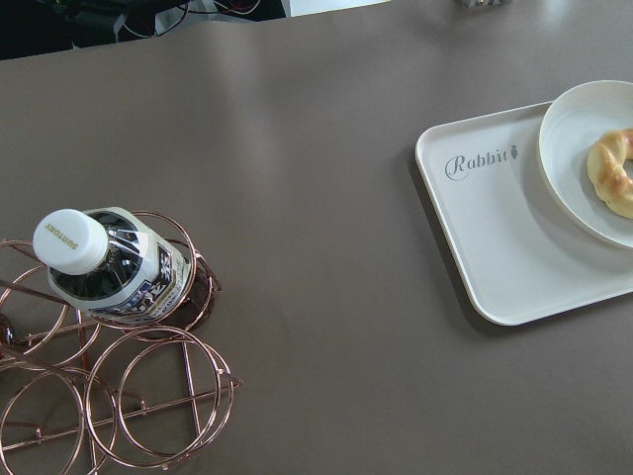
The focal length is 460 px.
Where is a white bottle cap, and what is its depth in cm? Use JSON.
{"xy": [69, 239], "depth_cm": 22.3}
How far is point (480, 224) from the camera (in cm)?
46.8
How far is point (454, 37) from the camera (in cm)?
55.4
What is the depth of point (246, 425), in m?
0.397
